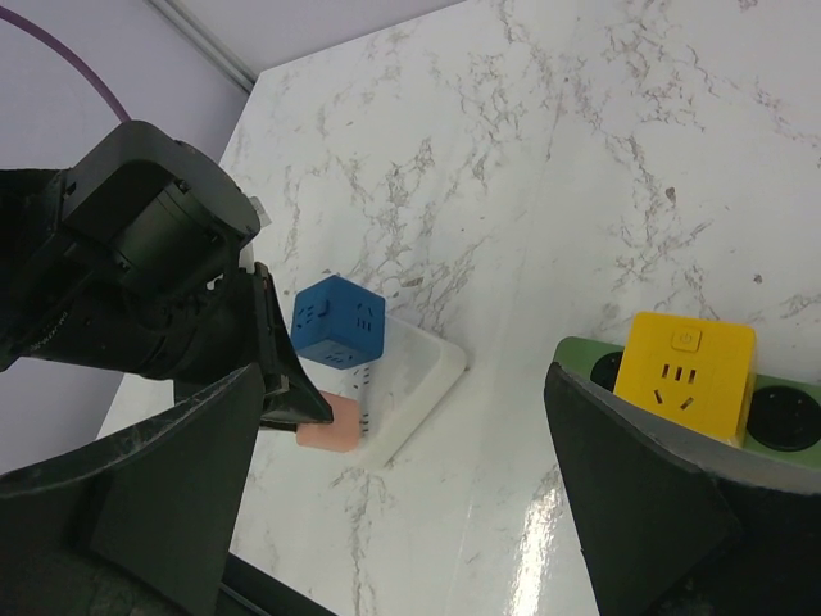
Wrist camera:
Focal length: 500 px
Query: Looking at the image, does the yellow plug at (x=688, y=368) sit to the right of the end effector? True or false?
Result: True.
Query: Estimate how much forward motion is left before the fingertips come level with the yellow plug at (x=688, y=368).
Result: 6.1 cm.
